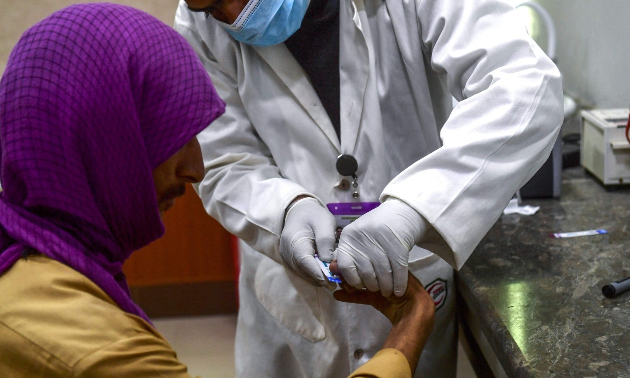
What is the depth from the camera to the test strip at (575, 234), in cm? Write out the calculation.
Edge pixels: (550, 236), (607, 231)
Actual span parallel to the image plane ≈ 13.5 cm
Apparent span = √((607 - 550)² + (236 - 231)²) = 57 px
Focal length ≈ 550 px
Distance from the camera = focal length · actual span / apparent span = 550 · 13.5 / 57 = 130.3 cm
